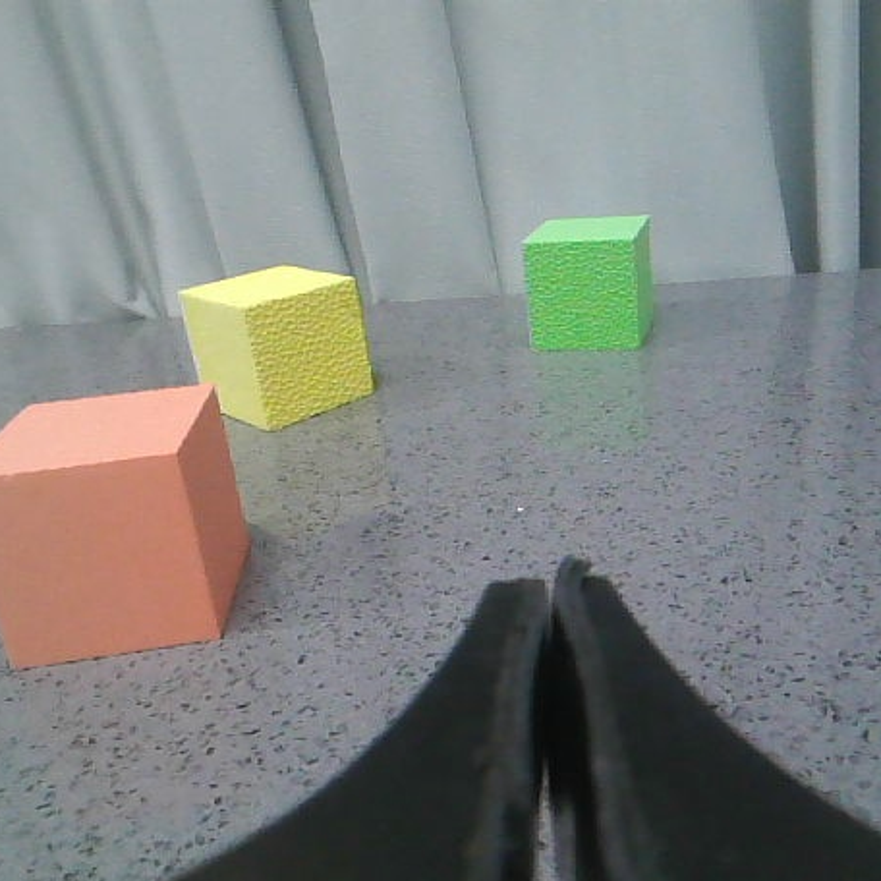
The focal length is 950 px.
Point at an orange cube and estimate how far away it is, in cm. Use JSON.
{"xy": [101, 507], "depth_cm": 26.5}
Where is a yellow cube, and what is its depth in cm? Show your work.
Location: (277, 333)
Opposite edges: (197, 366), (364, 327)
Apparent span = √((364 − 197)² + (366 − 327)²) = 171 px
Actual span ≈ 8.3 cm
Depth = focal length × actual span ÷ apparent span = 950 × 8.3 ÷ 171 = 46.1 cm
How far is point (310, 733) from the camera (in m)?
0.243
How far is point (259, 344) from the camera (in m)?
0.427
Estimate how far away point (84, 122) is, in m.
0.633
